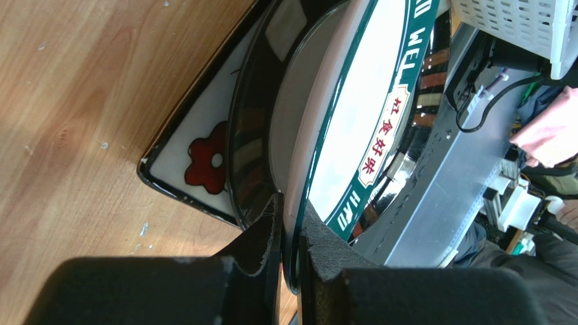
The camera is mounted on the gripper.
The square cream plate at (199, 158) — depth?
The camera is separated from the square cream plate at (199, 158) by 15.8 cm.
How far does the camera sit from the glossy dark round dish at (255, 133)?
The depth of the glossy dark round dish at (255, 133) is 15.1 cm.
Am I right that pixel (50, 305) is closer to the camera than pixel (468, 214), or not? Write 1 for yes and 0 for no.
1
What's the range from the camera to pixel (542, 72)?
Along the camera's viewing axis, pixel (542, 72) is 33.5 cm out.
Give me the range from the camera to pixel (19, 157).
Pixel (19, 157) sits 12.0 cm from the camera.
Is pixel (266, 148) at less than 40 cm from the camera? Write 1 for yes and 0 for no.
1
How much further away from here is pixel (454, 59) than pixel (31, 140)?
Subtracting the depth of pixel (31, 140) from that of pixel (454, 59) gives 22.5 cm.
Compute the norm of the vector from the square cream plate at (199, 158) to the glossy dark round dish at (255, 133).
Going straight from the square cream plate at (199, 158) to the glossy dark round dish at (255, 133) covers 3.3 cm.
